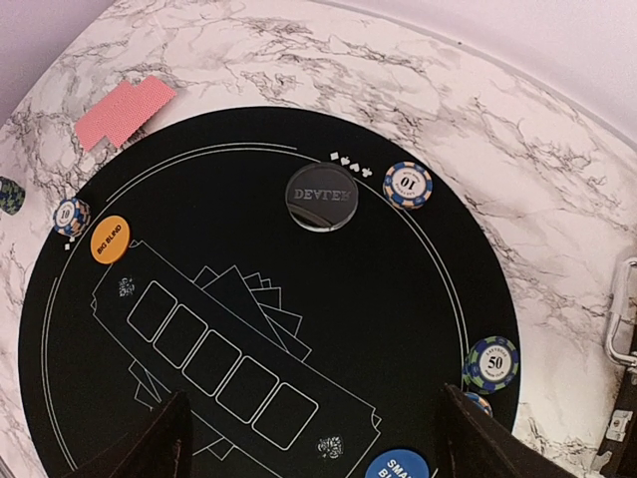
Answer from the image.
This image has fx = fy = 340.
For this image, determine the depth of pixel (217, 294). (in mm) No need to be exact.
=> 268 mm.
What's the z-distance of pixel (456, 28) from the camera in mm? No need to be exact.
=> 350 mm.
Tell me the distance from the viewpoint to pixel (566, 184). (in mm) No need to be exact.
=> 279 mm.
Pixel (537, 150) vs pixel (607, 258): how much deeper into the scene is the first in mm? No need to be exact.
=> 42 mm.
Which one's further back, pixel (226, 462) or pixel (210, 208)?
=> Pixel (210, 208).
